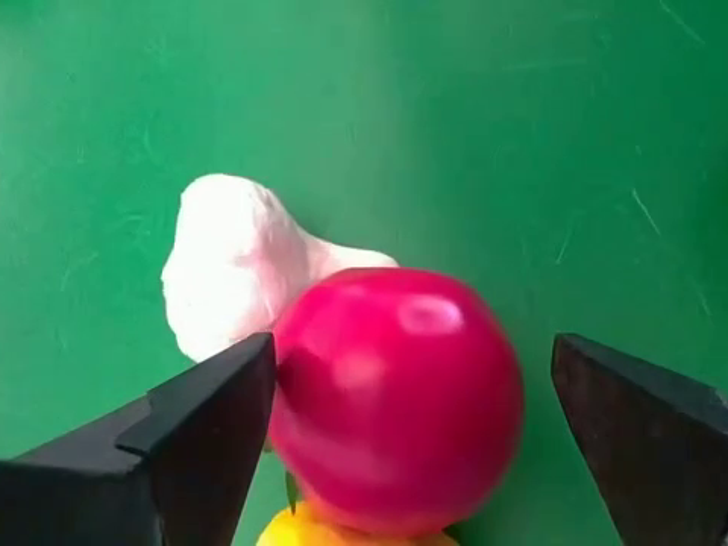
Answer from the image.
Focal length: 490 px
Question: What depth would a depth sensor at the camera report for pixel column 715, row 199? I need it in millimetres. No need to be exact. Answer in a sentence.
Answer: Pixel column 715, row 199 is at a depth of 168mm.

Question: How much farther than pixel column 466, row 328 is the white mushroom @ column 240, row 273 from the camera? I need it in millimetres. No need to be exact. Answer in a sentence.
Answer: Along the optical axis, the white mushroom @ column 240, row 273 lies beyond pixel column 466, row 328 by 24mm.

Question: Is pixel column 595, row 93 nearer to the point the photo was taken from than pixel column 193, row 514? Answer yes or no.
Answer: No.

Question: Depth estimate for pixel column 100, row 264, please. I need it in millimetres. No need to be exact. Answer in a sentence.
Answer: In camera coordinates, pixel column 100, row 264 has a depth of 199mm.

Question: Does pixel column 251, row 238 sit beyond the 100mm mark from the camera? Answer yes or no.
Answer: Yes.

